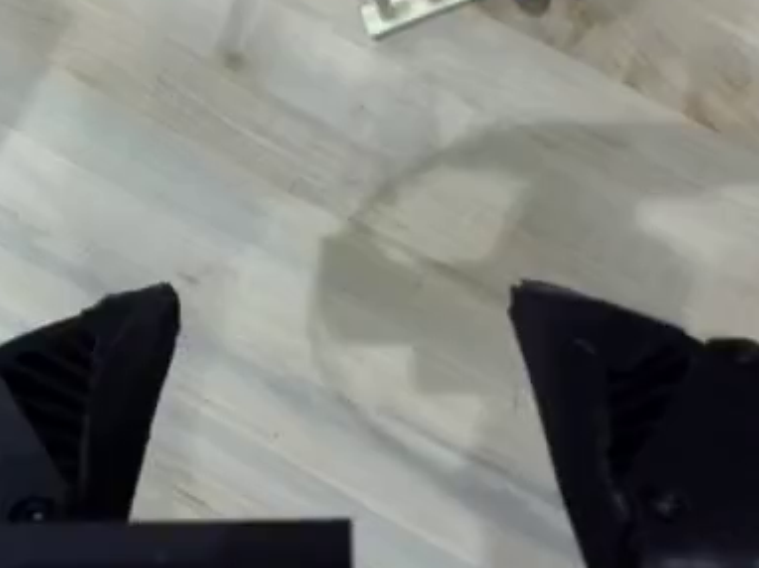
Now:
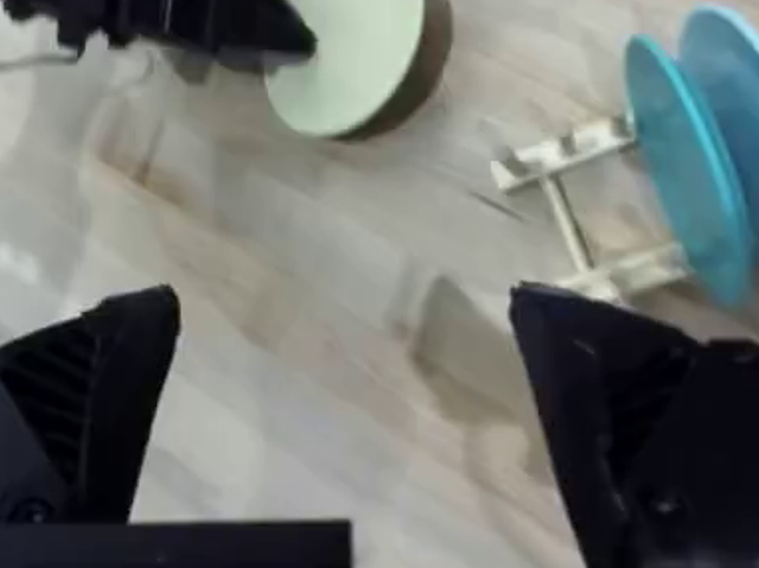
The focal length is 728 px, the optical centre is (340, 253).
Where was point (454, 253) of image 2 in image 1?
out of view
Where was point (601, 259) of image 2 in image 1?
out of view
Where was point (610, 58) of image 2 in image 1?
out of view
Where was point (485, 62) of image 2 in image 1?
out of view
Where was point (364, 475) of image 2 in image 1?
[202, 205]
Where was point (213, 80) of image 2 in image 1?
out of view
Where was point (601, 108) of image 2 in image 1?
out of view
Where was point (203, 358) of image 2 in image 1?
[29, 103]
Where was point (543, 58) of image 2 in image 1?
out of view
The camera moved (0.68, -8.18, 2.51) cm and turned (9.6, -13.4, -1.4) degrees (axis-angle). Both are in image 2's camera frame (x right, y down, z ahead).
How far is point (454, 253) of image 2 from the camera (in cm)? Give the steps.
Match in image 1: out of view, so can't triangulate
Depth by eye ≈ 39.4 cm
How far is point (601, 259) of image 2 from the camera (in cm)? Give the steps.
Match in image 1: out of view, so can't triangulate
Depth by eye ≈ 36.6 cm
